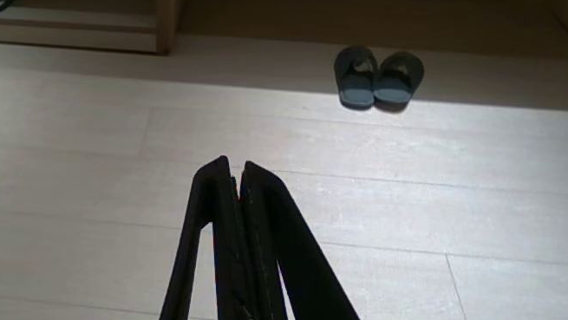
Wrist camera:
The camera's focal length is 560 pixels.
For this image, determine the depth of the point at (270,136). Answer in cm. 126.9
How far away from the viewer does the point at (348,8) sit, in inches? 72.2
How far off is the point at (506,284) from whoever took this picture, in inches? 40.1
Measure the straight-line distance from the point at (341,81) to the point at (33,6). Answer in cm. 85.7
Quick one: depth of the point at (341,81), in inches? 57.9
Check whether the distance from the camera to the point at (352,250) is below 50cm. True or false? False.
